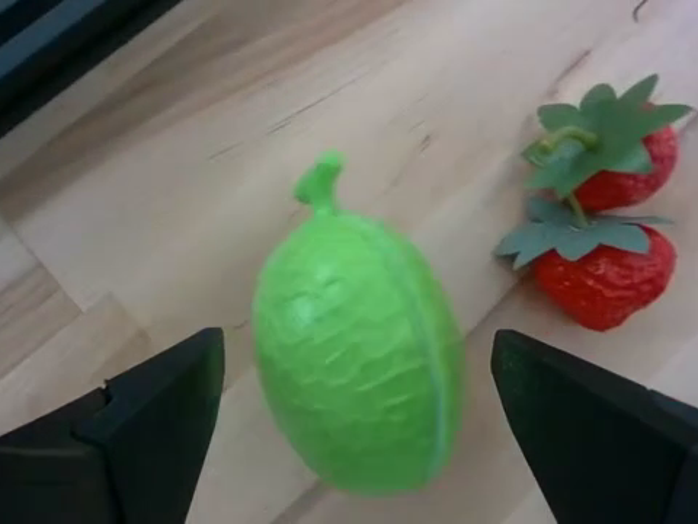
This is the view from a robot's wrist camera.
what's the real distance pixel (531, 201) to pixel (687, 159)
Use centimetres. 5.9
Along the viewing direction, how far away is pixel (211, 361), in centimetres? 9.3
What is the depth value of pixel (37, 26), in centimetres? 11.9
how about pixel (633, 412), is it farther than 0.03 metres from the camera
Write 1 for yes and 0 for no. 1
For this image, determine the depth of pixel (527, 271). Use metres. 0.153
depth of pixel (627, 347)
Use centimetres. 15.7
